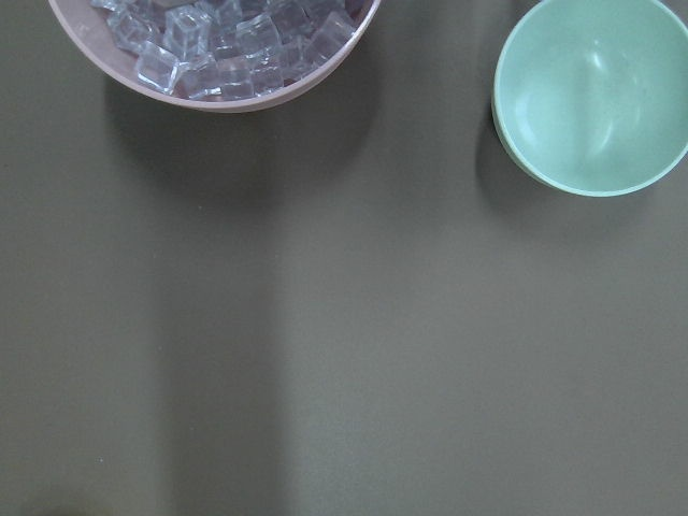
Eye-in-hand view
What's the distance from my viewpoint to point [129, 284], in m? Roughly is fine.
0.37 m.
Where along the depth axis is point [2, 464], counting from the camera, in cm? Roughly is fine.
37 cm.
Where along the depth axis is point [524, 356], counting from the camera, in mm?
369 mm.
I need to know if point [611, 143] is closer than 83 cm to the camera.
Yes.
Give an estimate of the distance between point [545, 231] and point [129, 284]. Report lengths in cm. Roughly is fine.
31 cm.
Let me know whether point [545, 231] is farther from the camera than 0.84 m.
No.
